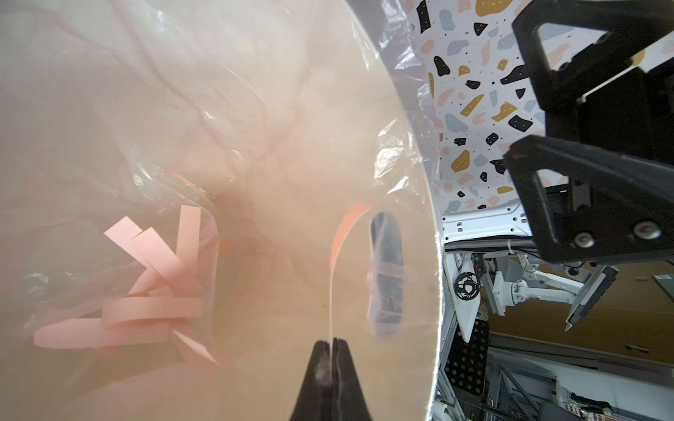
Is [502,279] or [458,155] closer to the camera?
[458,155]

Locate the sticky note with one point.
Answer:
(341, 240)

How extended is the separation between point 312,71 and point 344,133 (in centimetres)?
3.8

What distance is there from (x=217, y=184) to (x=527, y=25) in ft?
0.85

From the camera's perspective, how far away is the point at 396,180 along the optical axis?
147mm

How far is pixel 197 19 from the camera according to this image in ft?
0.37

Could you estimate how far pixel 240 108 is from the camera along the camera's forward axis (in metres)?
0.16

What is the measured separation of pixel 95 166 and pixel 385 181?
0.686 feet

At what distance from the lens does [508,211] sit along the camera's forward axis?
422mm

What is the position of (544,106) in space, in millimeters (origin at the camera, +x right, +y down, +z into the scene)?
(149, -75, 166)

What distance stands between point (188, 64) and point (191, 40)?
0.050 feet

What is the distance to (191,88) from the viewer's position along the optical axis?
150 mm

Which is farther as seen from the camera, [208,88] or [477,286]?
[477,286]

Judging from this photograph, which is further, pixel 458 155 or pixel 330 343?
pixel 458 155

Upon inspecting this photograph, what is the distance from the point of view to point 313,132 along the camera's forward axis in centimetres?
16.1

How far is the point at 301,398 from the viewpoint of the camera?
6.6 cm

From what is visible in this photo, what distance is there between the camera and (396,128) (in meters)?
0.13

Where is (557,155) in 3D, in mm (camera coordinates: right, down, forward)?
(93, -24, 97)
